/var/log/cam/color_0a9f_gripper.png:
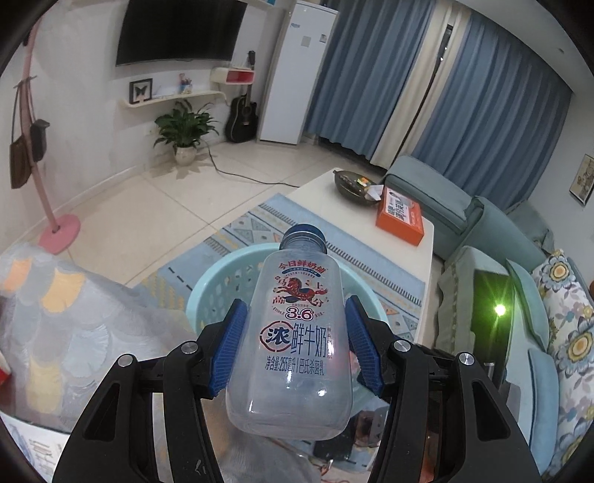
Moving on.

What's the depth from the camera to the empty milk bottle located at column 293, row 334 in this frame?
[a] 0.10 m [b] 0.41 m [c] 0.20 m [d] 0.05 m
[a] 0.10 m
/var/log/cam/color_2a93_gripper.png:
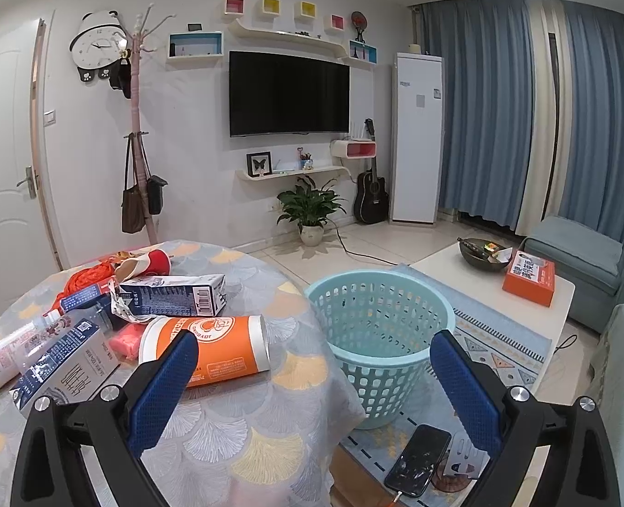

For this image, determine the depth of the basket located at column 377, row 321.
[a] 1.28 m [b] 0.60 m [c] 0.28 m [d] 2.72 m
[b] 0.60 m
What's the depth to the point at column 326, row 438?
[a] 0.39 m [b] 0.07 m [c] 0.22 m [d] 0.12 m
[c] 0.22 m
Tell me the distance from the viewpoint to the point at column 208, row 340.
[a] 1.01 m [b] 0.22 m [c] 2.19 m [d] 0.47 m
[b] 0.22 m
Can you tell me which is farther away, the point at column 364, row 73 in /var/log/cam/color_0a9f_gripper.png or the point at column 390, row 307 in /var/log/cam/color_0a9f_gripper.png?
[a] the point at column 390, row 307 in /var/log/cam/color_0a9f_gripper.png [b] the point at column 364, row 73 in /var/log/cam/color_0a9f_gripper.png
[b] the point at column 364, row 73 in /var/log/cam/color_0a9f_gripper.png
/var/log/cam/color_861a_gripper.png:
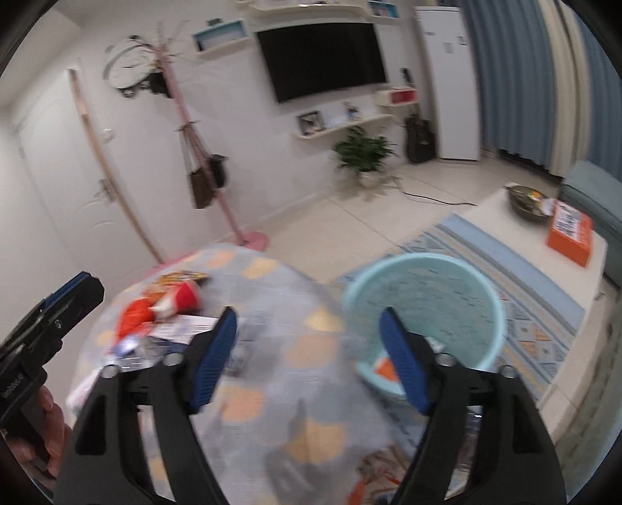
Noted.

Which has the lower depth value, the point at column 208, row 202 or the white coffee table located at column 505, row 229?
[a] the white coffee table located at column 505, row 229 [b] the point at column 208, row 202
[a] the white coffee table located at column 505, row 229
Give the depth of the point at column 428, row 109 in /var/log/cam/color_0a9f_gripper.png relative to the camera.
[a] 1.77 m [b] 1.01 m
[a] 1.77 m
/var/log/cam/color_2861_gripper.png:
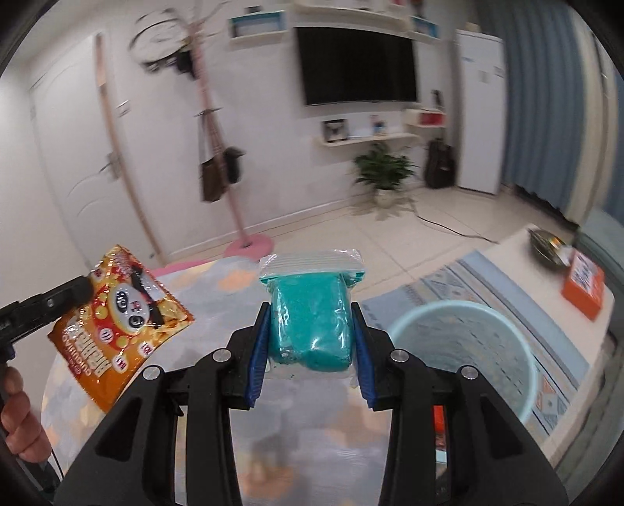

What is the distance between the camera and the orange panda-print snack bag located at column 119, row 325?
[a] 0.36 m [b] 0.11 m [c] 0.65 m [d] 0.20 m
[b] 0.11 m
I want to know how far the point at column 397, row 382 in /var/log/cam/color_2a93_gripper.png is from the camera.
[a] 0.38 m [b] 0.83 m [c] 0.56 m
[a] 0.38 m
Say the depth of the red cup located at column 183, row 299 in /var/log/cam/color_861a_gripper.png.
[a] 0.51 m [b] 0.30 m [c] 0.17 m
[b] 0.30 m
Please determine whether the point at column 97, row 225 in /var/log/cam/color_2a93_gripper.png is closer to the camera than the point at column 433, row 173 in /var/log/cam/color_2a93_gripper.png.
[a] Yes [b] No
[a] Yes
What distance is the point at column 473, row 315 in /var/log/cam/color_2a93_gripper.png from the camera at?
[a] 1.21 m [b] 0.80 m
[b] 0.80 m
